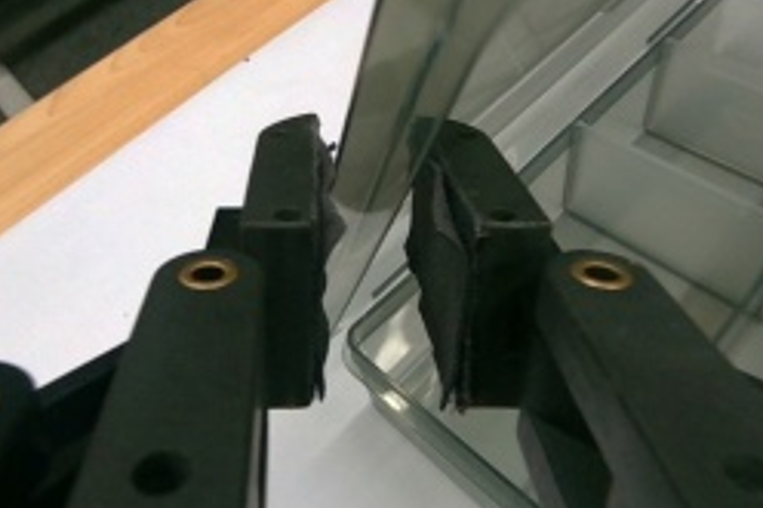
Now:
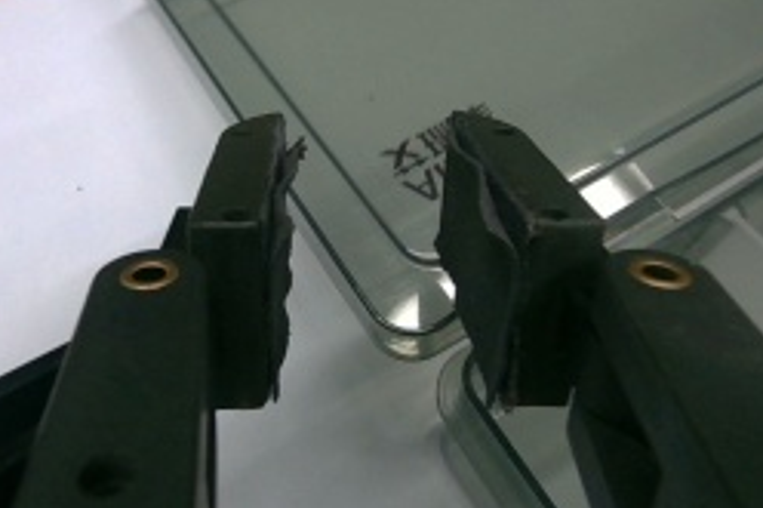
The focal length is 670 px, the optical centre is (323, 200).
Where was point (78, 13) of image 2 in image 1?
[98, 204]
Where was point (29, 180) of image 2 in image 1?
[92, 318]
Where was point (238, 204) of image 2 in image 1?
on the gripper
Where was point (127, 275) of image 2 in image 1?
on the gripper
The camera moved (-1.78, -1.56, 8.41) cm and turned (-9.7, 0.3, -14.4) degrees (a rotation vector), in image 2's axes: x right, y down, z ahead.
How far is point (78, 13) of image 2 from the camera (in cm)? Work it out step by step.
Same point in image 1: (98, 204)
Lens distortion: small
With the camera's turn undone = (98, 204) rotated by (9.7, -0.3, 14.4) degrees = (110, 32)
Parallax in x = 110 - 78 = 32 px
Pixels from centre = 110 - 323 = -213 px
Depth = (focal length * move right - pixels from centre * move ahead) / parallax = (670 * (-1.78) - (-213) * 8.41) / 32 = (-1192.6 - (-1791.33)) / 32 = 598.73 / 32 = 18.7 cm
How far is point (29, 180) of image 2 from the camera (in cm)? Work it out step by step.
Same point in image 1: (92, 318)
Lens distortion: small
With the camera's turn undone = (92, 318) rotated by (9.7, -0.3, 14.4) degrees = (82, 144)
Parallax in x = 82 - 29 = 53 px
Pixels from centre = 82 - 323 = -241 px
Depth = (focal length * move right - pixels from centre * move ahead) / parallax = (670 * (-1.78) - (-241) * 8.41) / 53 = (-1192.6 - (-2026.81)) / 53 = 834.21 / 53 = 15.7 cm
